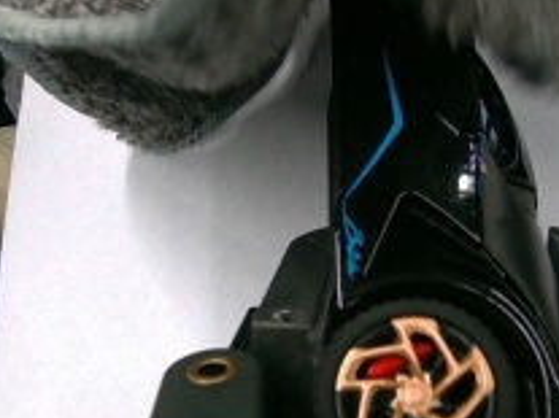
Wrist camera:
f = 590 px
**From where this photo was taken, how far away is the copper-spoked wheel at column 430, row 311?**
Around 6.6 cm

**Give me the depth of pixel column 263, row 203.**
Around 16.0 cm

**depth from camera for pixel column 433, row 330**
Around 6.4 cm

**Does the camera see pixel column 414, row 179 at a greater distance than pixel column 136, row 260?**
No

